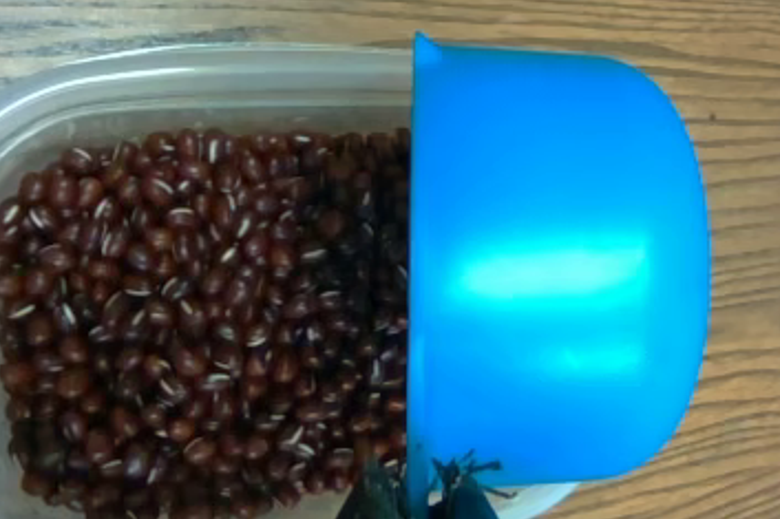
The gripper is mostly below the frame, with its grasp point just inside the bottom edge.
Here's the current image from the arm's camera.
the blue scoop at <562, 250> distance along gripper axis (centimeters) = 1.7
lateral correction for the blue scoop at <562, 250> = right
